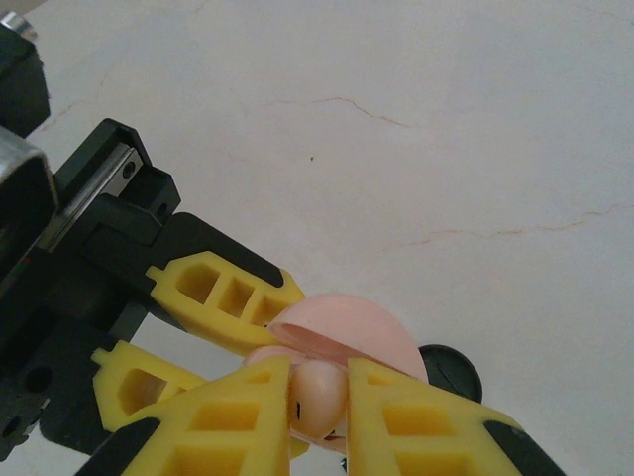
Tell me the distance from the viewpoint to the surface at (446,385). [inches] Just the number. 8.7
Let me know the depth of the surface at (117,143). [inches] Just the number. 4.8
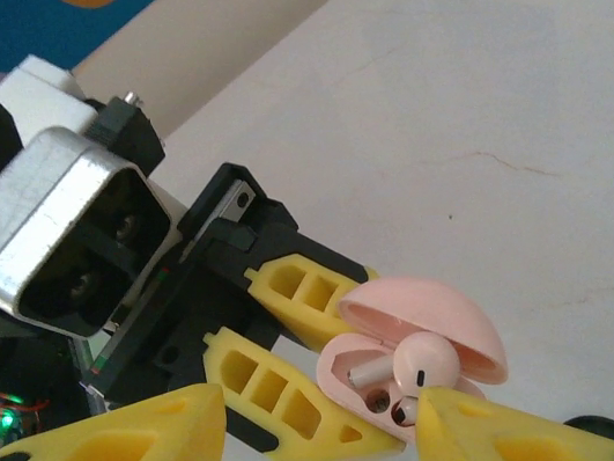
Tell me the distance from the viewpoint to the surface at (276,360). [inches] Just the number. 5.4
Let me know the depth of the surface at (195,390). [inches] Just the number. 3.3
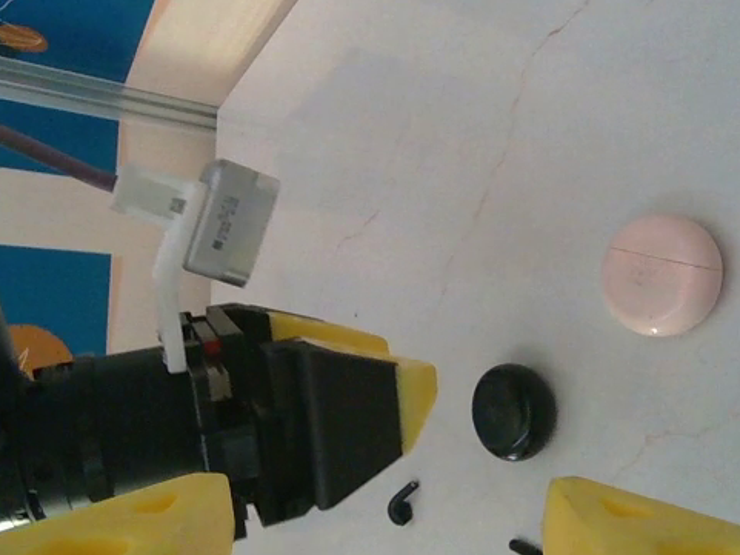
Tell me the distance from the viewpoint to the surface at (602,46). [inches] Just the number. 11.4
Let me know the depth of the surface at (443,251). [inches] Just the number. 15.3
